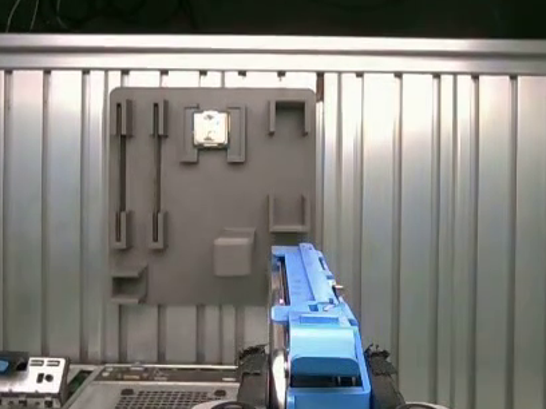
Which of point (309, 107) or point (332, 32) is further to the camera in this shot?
point (332, 32)

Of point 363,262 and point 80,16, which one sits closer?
point 363,262

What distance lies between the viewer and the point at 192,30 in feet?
4.408

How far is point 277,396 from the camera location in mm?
141

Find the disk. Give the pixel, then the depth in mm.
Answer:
(312, 344), 138 mm

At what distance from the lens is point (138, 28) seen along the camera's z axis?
1.347 metres

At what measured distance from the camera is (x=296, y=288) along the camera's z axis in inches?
7.71

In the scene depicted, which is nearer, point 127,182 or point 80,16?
point 127,182

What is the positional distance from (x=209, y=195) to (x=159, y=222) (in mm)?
55

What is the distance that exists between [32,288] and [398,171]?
15.45 inches

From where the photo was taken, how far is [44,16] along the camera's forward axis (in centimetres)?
135.0

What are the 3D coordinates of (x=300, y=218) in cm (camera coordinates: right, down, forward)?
(2.7, 1.3, 52.5)

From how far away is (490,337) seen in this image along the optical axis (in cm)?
55.3

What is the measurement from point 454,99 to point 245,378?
0.468 meters

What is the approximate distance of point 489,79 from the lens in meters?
0.536

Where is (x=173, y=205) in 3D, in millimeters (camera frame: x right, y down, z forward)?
(-100, 0, 531)

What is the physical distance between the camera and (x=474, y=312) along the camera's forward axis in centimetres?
55.1

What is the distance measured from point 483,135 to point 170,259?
34.4 centimetres
